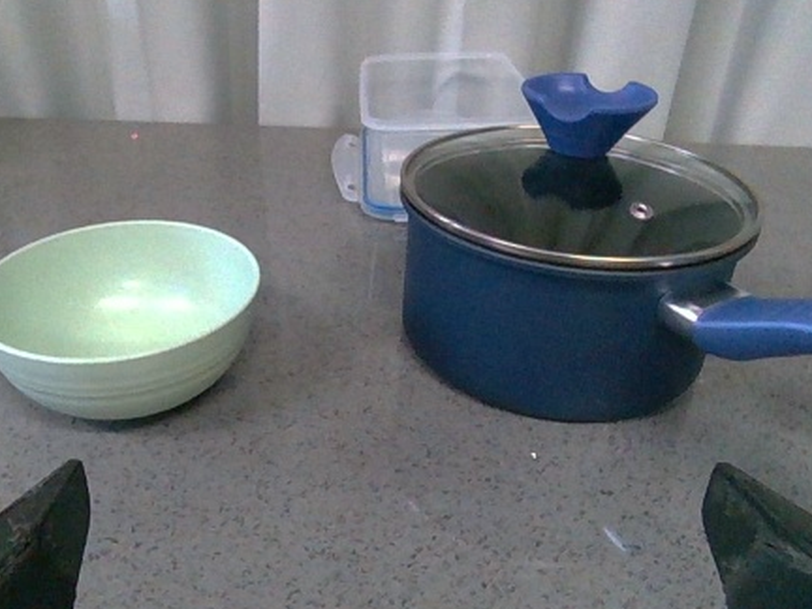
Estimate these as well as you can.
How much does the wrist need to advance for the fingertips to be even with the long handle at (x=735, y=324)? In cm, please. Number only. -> 16.6
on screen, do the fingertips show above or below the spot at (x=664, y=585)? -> above
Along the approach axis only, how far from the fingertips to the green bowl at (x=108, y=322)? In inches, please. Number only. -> 10.7
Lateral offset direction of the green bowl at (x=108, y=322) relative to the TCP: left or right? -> left
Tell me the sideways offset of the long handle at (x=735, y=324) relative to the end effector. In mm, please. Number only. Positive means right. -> 149
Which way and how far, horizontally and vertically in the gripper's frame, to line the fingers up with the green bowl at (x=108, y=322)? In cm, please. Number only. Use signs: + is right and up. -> -12.4, -13.7
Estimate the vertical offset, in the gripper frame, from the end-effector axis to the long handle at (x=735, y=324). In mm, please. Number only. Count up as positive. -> -75
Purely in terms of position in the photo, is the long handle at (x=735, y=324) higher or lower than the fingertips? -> higher
